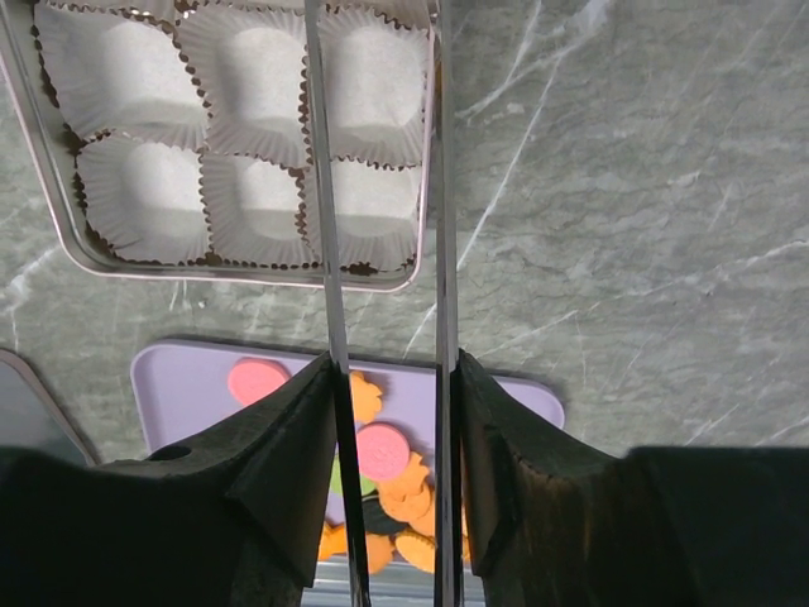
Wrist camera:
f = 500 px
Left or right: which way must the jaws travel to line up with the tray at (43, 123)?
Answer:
left
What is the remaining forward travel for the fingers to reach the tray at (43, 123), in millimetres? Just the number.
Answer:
129
